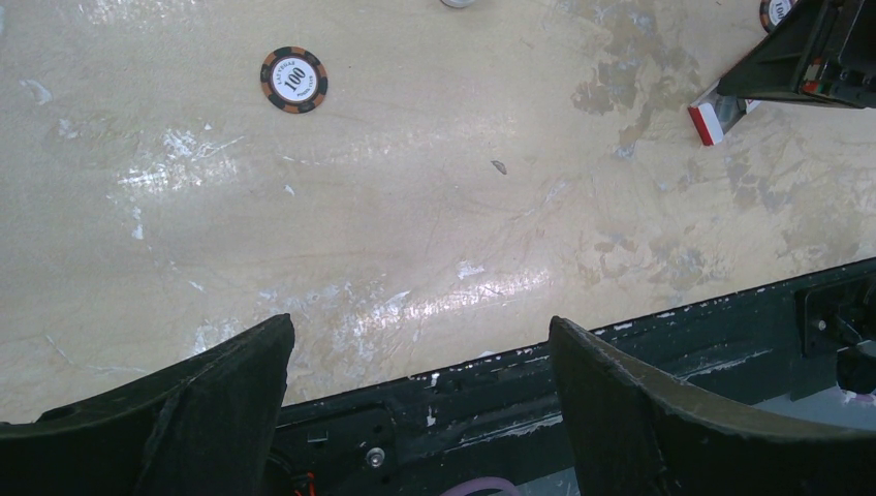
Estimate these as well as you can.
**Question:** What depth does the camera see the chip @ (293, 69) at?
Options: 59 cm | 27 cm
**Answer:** 27 cm

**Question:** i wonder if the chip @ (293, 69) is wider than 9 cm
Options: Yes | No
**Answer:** No

